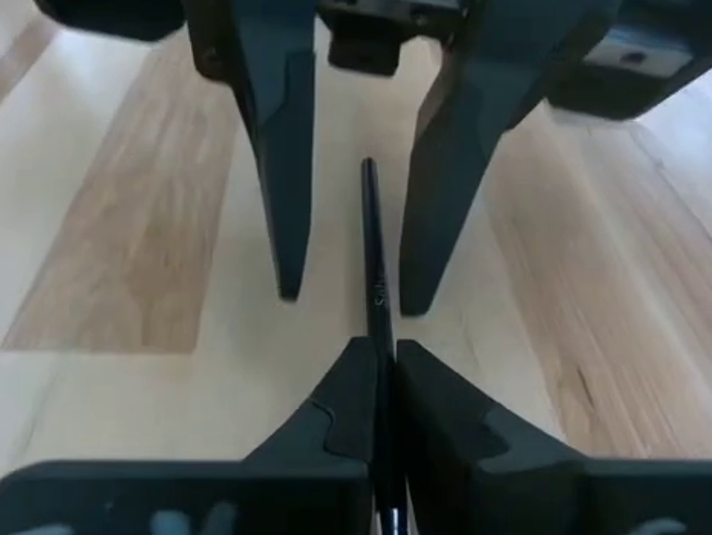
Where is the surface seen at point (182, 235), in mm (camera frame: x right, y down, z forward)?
(-51, -10, 146)

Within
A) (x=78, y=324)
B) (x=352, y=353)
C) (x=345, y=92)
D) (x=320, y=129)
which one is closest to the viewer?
(x=352, y=353)

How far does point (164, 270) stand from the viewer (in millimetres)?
136

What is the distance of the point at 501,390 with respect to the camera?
0.399 ft

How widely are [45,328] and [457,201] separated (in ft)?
0.340

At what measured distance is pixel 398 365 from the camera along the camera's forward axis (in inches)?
3.63

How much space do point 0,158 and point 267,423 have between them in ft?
0.434

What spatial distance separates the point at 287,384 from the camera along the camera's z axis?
116 mm

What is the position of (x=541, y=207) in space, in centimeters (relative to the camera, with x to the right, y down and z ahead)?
(6.3, -2.0, 17.3)

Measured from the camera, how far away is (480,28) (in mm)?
107

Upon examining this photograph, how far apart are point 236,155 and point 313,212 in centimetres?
3.9

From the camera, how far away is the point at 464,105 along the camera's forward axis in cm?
10.9

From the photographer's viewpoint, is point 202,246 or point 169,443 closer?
point 169,443

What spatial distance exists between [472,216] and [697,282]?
0.231 feet

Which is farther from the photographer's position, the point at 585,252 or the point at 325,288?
the point at 585,252

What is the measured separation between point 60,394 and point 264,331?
4.8 centimetres

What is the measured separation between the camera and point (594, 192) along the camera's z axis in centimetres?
18.2

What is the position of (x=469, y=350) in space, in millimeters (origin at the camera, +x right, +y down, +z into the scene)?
(29, 21, 128)

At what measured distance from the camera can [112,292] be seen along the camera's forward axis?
12.9 cm

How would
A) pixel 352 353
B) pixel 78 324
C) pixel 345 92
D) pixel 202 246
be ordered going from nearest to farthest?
pixel 352 353 → pixel 78 324 → pixel 202 246 → pixel 345 92

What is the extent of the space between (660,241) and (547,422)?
0.286 feet

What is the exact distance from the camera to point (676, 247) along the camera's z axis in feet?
0.544

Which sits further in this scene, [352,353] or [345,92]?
[345,92]
